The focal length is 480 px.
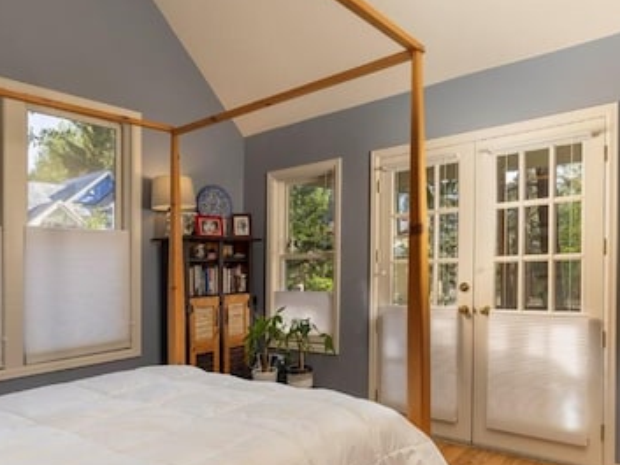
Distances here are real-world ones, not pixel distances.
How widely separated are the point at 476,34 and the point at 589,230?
1.37 metres

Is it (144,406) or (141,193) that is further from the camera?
(141,193)

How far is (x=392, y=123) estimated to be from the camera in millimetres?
3558

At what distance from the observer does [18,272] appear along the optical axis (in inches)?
122

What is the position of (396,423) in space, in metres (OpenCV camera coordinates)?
(0.28, 0.63, 1.51)

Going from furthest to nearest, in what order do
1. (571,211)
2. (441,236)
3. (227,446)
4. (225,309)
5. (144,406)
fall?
(225,309) → (441,236) → (571,211) → (144,406) → (227,446)

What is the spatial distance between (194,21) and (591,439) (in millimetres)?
3938

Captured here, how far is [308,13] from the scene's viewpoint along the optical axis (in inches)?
135

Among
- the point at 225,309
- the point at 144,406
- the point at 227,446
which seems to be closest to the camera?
the point at 227,446

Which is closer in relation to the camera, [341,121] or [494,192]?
[494,192]

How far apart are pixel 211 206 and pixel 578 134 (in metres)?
2.85

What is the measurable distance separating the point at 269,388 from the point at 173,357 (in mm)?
1172

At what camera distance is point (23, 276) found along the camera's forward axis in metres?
3.13

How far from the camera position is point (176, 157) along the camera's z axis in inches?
116

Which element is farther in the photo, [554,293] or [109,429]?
[554,293]

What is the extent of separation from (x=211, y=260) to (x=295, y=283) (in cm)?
74

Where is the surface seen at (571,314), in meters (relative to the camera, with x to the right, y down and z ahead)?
(1.53, 0.48, 2.65)

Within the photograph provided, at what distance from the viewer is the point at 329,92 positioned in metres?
3.81

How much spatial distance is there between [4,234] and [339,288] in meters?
2.20

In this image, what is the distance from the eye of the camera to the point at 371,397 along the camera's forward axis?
11.6 feet

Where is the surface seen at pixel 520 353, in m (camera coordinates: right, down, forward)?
(1.31, 0.75, 2.82)

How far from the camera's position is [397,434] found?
148 centimetres

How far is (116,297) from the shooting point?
3.57m
